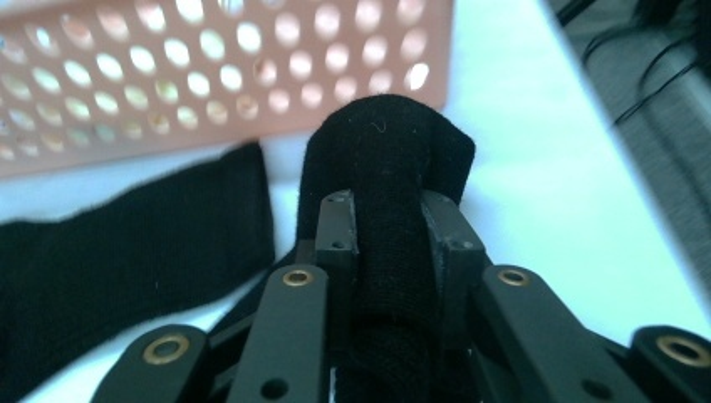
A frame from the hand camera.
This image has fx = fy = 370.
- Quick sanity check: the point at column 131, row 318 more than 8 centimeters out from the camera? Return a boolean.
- true
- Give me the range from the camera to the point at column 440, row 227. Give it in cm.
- About 8.1 centimeters from the camera.
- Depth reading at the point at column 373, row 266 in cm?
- Looks like 7.7 centimeters.
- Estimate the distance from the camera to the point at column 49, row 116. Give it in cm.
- Depth: 16.5 centimeters.
